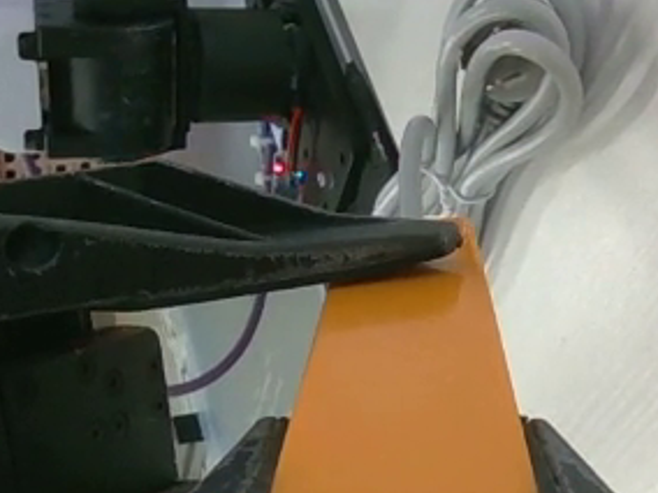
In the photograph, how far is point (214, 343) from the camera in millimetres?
859

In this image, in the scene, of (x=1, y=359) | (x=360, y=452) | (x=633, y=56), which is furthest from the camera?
(x=633, y=56)

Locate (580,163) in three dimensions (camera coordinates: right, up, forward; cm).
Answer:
(8.5, 2.8, 33.5)

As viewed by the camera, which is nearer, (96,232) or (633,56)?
(96,232)

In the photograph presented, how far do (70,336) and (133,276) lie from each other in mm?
51

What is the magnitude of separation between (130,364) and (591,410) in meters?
0.174

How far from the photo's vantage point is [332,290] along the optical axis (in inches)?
7.44

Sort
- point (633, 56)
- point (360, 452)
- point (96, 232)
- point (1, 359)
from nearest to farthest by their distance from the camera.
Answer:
point (360, 452) → point (96, 232) → point (1, 359) → point (633, 56)

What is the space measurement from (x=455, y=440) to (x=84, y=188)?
115 mm

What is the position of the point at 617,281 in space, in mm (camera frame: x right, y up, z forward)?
(94, -11, 318)

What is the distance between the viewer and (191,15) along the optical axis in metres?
0.537

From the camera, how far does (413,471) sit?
0.114 meters

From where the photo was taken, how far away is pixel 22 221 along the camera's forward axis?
17.4cm

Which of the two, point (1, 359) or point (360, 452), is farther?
point (1, 359)

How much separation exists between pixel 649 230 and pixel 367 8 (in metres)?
0.241

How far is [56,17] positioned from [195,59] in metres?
0.071

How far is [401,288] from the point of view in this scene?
0.185m

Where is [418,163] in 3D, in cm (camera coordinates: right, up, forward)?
(3.5, 3.2, 39.1)

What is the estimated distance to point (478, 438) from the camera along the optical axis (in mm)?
122

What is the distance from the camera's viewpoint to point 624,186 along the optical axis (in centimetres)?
31.2

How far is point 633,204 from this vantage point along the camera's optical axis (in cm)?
30.9

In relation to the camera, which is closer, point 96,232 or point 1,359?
point 96,232

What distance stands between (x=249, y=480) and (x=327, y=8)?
46.1 cm
